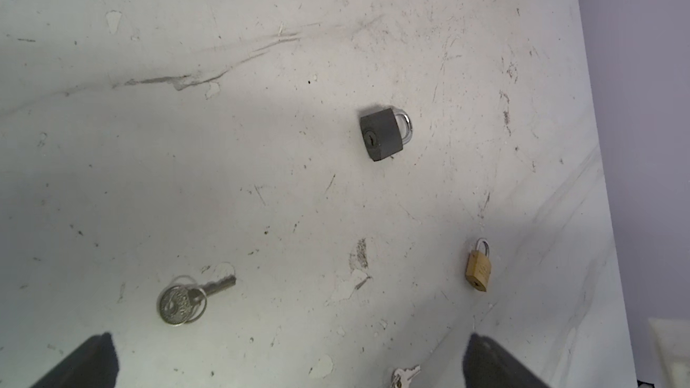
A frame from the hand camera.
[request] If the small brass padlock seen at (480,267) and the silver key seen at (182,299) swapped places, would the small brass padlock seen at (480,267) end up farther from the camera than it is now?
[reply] no
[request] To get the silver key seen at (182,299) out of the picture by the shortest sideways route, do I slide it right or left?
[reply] left
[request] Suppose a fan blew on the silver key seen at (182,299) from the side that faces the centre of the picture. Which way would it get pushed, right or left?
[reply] left
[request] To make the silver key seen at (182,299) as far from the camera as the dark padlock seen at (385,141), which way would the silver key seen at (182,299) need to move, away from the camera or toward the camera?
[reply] away from the camera
